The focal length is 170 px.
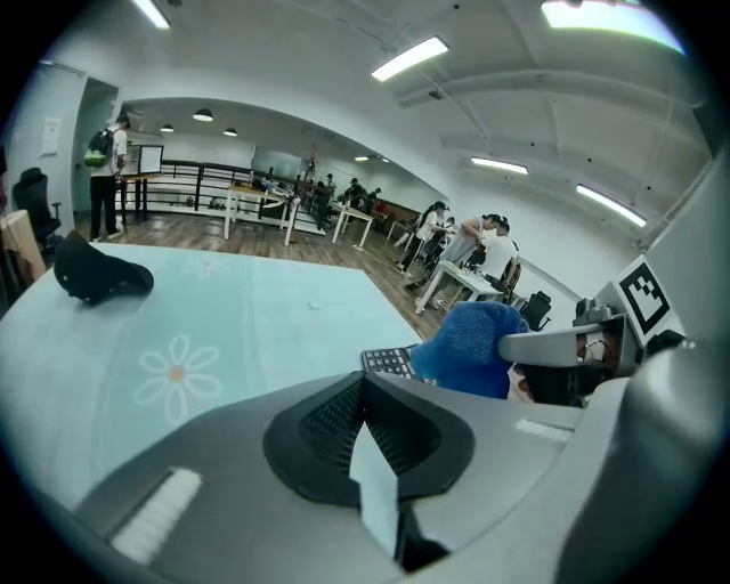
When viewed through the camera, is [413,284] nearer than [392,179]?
Yes

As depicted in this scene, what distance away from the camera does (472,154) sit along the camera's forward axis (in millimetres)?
3302

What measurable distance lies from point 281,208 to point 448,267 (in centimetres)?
339.8

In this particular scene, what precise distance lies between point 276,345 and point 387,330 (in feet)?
0.94

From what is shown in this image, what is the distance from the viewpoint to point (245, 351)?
260 mm

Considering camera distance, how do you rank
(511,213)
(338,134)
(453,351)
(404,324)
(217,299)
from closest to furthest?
(453,351) < (217,299) < (404,324) < (338,134) < (511,213)

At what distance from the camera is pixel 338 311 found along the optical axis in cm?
46.2

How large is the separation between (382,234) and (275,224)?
395.7 centimetres

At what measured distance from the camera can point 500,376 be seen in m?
0.12

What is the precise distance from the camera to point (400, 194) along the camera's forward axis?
18.194 ft

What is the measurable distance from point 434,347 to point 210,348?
352 millimetres

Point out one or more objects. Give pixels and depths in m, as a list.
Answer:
- calculator [390, 361]: 0.342 m

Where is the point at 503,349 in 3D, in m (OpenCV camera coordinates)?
(0.124, 0.055, 0.125)

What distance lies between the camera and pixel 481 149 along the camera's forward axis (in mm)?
2806

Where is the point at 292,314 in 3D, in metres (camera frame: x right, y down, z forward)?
(-0.173, 0.061, 0.388)

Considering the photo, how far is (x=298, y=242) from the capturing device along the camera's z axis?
9.406 ft

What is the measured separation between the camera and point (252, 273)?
45.7 centimetres

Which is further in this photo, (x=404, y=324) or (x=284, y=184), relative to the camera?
(x=284, y=184)
